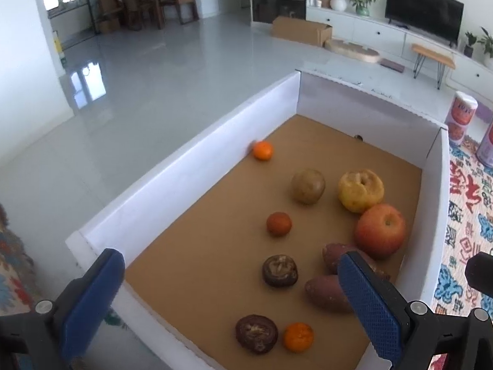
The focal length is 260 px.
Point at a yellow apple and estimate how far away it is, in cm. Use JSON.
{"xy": [360, 191], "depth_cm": 30.8}
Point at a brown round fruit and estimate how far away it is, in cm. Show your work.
Location: (308, 186)
Edges: (303, 205), (312, 169)
Size in pixels = √((312 - 303)² + (205 - 169)²) = 37 px
Real size ≈ 5.1 cm
Depth = focal length · real size / size in pixels = 260 · 5.1 / 37 = 35.8 cm
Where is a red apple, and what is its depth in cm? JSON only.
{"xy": [379, 230], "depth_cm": 26.3}
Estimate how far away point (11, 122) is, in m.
1.29
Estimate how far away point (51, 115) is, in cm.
155.4
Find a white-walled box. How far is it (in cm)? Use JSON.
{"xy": [191, 169], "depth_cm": 32.7}
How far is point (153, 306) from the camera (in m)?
0.26
